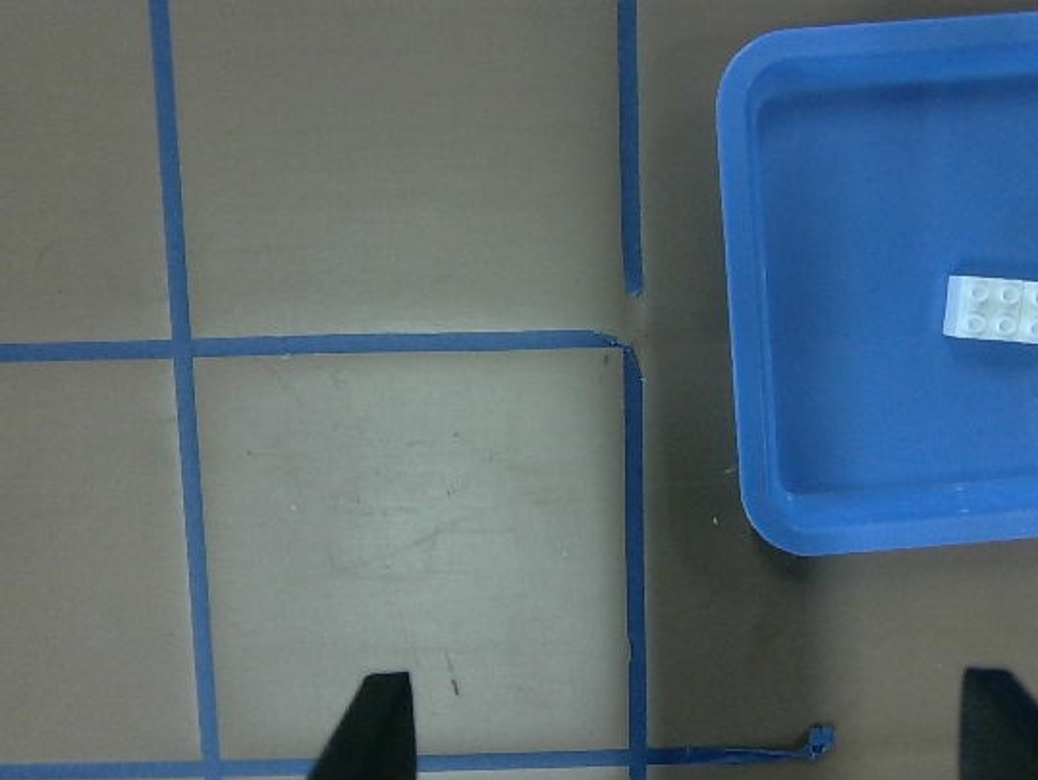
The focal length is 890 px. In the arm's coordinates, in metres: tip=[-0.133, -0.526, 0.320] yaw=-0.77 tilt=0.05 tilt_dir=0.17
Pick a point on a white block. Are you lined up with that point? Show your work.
White block: at (988, 307)
Going straight down, the gripper lands at: (631, 422)
Error right in the picture ≈ 0.185 m
Error up in the picture ≈ 0.059 m
Picture right, in the arm's axes = (cos(yaw), sin(yaw)) = (cos(-0.77), sin(-0.77)) = (0.718, -0.696)
Picture up, in the arm's axes = (-sin(yaw), cos(yaw)) = (0.696, 0.718)
Move = error right · picture right + error up · picture up = 0.185 · (0.718, -0.696) + 0.059 · (0.696, 0.718) = (0.174, -0.086) m
New position = tip + move = (-0.133, -0.526) + (0.174, -0.086) = (0.041, -0.612) m
Distance to move = √(0.174² + (-0.086)²) = 0.194 m
Lined up (within 0.02 m)? 0.194 ≥ 0.02, so no
